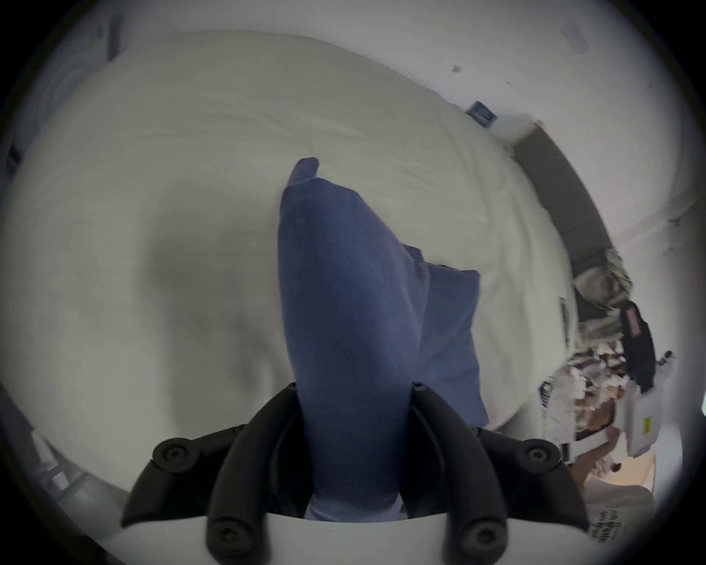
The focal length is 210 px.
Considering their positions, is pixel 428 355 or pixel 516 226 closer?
pixel 428 355

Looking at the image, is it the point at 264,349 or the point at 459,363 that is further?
the point at 459,363

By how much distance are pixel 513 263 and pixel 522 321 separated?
124mm

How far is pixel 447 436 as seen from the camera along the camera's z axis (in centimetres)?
5.2

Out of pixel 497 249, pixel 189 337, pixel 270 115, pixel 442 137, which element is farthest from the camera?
pixel 442 137

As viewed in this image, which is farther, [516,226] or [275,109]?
[516,226]

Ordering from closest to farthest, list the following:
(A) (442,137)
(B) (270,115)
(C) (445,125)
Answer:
(B) (270,115)
(A) (442,137)
(C) (445,125)

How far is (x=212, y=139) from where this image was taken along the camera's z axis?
159mm

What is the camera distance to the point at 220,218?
151 millimetres

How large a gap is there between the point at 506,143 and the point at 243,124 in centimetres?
142.7

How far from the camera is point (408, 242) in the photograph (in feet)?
0.766

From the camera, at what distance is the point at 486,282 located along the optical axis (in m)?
0.291

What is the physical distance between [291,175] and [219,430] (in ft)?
0.768

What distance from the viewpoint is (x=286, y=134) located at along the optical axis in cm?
20.0

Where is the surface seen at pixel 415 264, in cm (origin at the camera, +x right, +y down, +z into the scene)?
(6.8, -2.0, 22.1)

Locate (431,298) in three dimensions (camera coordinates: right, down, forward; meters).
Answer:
(0.086, 0.016, 0.219)

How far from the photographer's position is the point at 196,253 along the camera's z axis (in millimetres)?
136

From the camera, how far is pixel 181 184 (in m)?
0.138

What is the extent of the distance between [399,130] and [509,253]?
330mm

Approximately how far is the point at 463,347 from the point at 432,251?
12.6cm

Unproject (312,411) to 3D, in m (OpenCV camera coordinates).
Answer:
(-0.017, 0.055, 0.078)

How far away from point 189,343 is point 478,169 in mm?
635

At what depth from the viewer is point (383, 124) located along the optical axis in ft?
0.964
